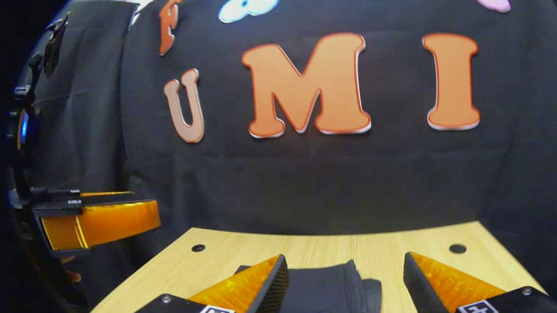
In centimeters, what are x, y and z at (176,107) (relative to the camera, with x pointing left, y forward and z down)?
(38.4, 75.5, -19.6)

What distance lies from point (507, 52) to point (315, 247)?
930 mm

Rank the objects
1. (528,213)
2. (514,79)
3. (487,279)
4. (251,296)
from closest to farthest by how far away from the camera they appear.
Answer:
1. (251,296)
2. (487,279)
3. (514,79)
4. (528,213)

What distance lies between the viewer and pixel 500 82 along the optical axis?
1.247 feet

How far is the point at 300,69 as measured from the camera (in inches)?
22.14

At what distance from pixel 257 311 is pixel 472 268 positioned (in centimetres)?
59.3

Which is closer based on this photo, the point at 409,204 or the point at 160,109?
the point at 409,204

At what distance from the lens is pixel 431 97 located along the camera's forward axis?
476 millimetres

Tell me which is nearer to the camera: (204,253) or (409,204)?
(409,204)

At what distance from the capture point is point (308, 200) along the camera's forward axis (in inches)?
26.31

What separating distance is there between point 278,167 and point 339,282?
39.1 centimetres

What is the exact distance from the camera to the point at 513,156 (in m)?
0.417

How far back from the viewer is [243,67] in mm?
615

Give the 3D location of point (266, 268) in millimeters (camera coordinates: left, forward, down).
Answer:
(12, 128, 80)

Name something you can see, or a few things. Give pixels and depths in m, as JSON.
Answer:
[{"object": "table", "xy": [414, 243], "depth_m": 0.531}]

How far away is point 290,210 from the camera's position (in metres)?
0.698

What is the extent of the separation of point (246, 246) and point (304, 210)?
0.249 meters

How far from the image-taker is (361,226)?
0.643 meters
